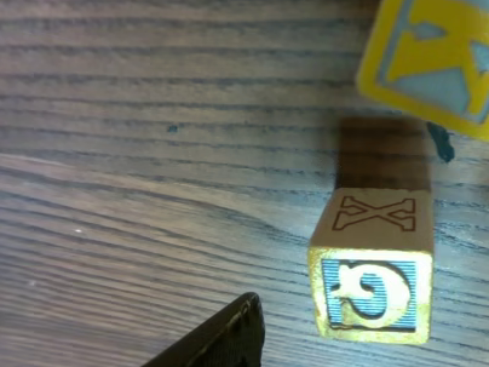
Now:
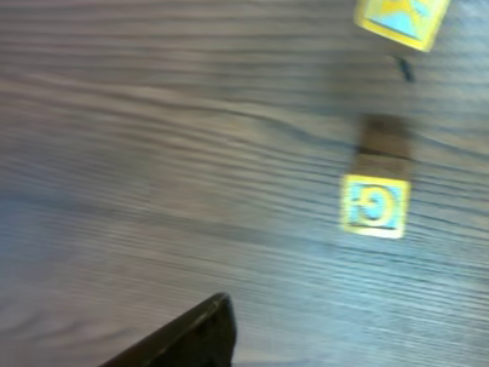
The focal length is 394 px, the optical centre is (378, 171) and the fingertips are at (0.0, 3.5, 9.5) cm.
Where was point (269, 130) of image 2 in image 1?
[217, 222]
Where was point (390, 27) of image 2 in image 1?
[423, 97]
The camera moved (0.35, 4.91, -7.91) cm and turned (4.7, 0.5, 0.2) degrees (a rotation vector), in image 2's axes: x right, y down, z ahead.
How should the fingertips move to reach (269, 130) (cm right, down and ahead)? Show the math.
Match in image 1: (217, 222)
Lens distortion: small
With the camera's turn undone = (217, 222) rotated by (-4.7, -0.5, -0.2) degrees = (211, 256)
Parallax in y = 256 − 130 = 126 px
Pixels from centre = 256 − 171 = 85 px
Depth = (focal length × move down − pixels from centre × move ahead) / parallax = (394 × 4.91 − 85 × (-7.91)) / 126 = (1934.54 − (-672.35)) / 126 = 2606.89 / 126 = 20.7 cm
Right of the camera = (x − centre x) × depth / focal length = (269 − 378) × 20.7 / 394 = -5.7 cm
Down from the camera = (y − centre y) × depth / focal length = (130 − 171) × 20.7 / 394 = -2.2 cm
From the fingertips = (right, down, depth) − fingertips = (-5.7, -2.2, 20.7) − (0.0, 3.5, 9.5) = (-5.7, -5.7, 11.2) cm
Is that point where the fingertips would close? no
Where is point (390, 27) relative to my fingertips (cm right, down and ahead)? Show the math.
Match in image 1: (423, 97)
Lens distortion: small
With the camera's turn undone = (423, 97) rotated by (-4.7, -0.5, -0.2) degrees = (419, 130)
Parallax in y = 130 − 27 = 103 px
Pixels from centre = 130 − 171 = -41 px
Depth = (focal length × move down − pixels from centre × move ahead) / parallax = (394 × 4.91 − (-41) × (-7.91)) / 103 = (1934.54 − 324.31) / 103 = 1610.23 / 103 = 15.6 cm
Right of the camera = (x − centre x) × depth / focal length = (390 − 378) × 15.6 / 394 = 0.5 cm
Down from the camera = (y − centre y) × depth / focal length = (27 − 171) × 15.6 / 394 = -5.7 cm
From the fingertips = (right, down, depth) − fingertips = (0.5, -5.7, 15.6) − (0.0, 3.5, 9.5) = (0.5, -9.2, 6.1) cm
Is that point where the fingertips would close? no
